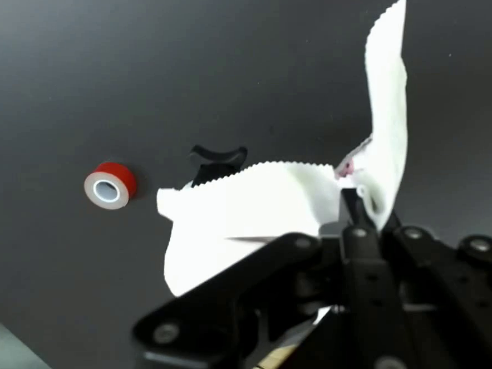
Question: Determine the physical width of the red tape roll near [111, 184]. Report lengths in cm. Tell me briefly.
Answer: The breadth of the red tape roll near [111, 184] is about 5.8 centimeters.

Question: How far does the red tape roll near [111, 184] lie from the point of view of this shot? Report lengths in cm. Tell me briefly.
Answer: The red tape roll near [111, 184] is at a depth of 47.0 centimeters.

